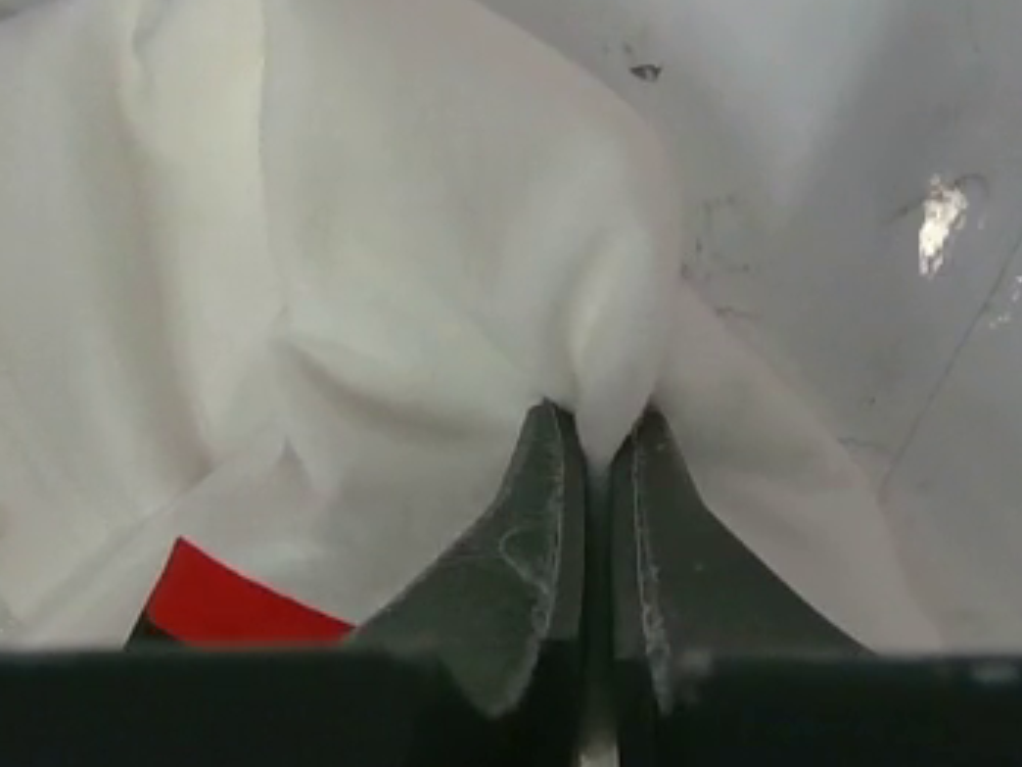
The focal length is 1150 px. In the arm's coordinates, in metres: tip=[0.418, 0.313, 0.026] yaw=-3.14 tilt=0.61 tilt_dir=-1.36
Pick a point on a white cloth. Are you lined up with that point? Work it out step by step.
White cloth: pixel (224, 254)
Spot straight below the gripper: (617, 406)
Offset right in the image ≈ -0.054 m
Offset up in the image ≈ 0.021 m
Image right, in the arm's axes = (cos(yaw), sin(yaw)) = (cos(-3.14), sin(-3.14)) = (-1.000, -0.002)
Image up, in the arm's axes = (-sin(yaw), cos(yaw)) = (0.002, -1.000)
Move = offset right * image right + offset up * image up = -0.054 * (-1.000, -0.002) + 0.021 * (0.002, -1.000) = (0.054, -0.021) m
Target = tip + move = (0.418, 0.313) + (0.054, -0.021) = (0.472, 0.292) m
Distance to move = sqrt(0.054^2 + (-0.021)^2) = 0.058 m
Lined up (within 0.02 m)? 0.058 >= 0.02, so no
